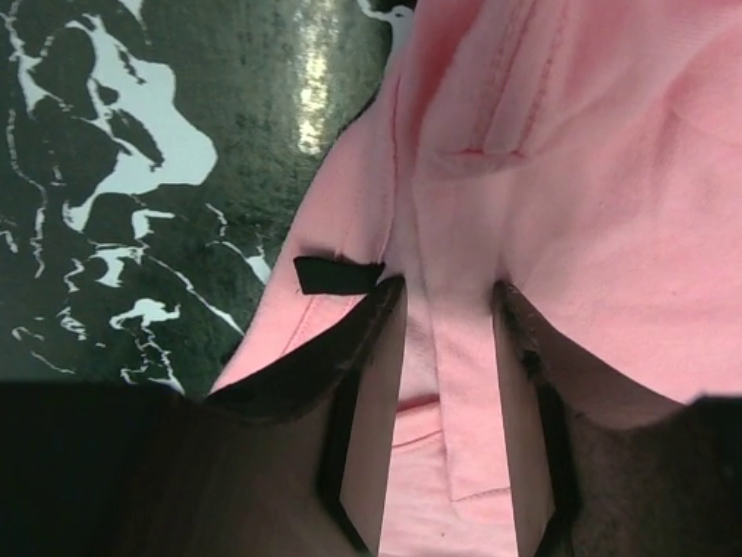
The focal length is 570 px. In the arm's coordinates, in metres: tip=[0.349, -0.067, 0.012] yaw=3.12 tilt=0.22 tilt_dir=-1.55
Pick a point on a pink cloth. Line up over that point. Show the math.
Pink cloth: at (645, 115)
Where the gripper would land: (446, 297)
Offset right in the image ~ 0.040 m
Offset up in the image ~ 0.054 m
Image right, in the arm's axes = (cos(yaw), sin(yaw)) = (cos(3.12), sin(3.12)) = (-1.000, 0.022)
Image up, in the arm's axes = (-sin(yaw), cos(yaw)) = (-0.022, -1.000)
Move = offset right * image right + offset up * image up = 0.040 * (-1.000, 0.022) + 0.054 * (-0.022, -1.000) = (-0.041, -0.053) m
Goal = tip + move = (0.349, -0.067) + (-0.041, -0.053) = (0.308, -0.120) m
Length of the move = sqrt((-0.041)**2 + (-0.053)**2) = 0.067 m
Lined up to begin with (within 0.02 m)? 0.067 >= 0.02, so no
